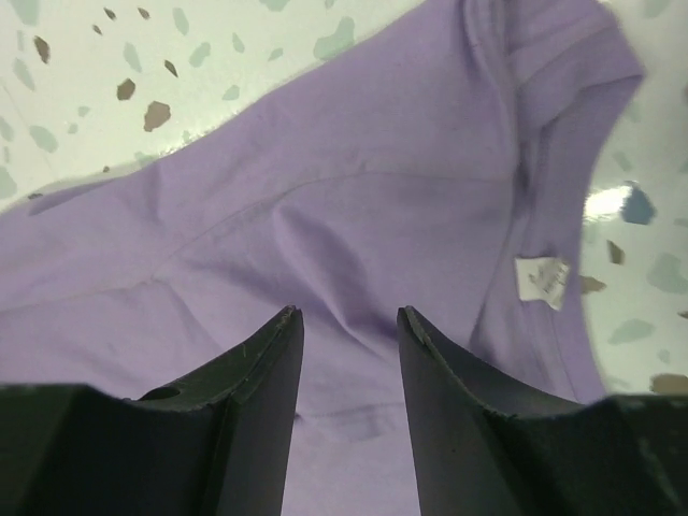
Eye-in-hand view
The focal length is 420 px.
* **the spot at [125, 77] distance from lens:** 8.6 inches
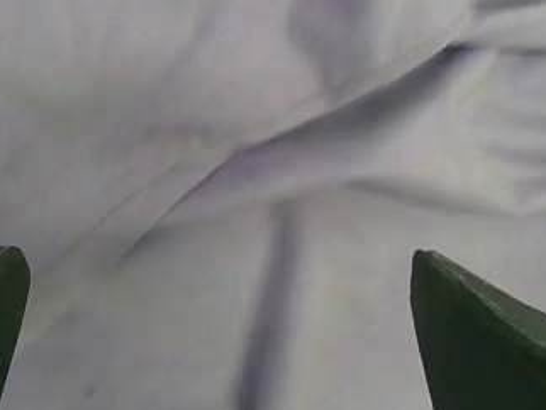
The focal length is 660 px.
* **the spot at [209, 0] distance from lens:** 8.4 inches
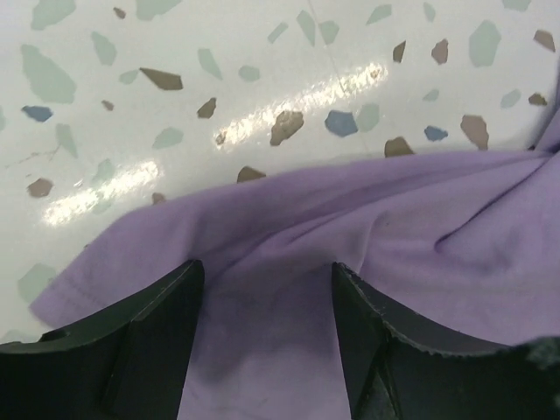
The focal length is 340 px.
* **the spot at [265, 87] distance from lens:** 6.0 inches
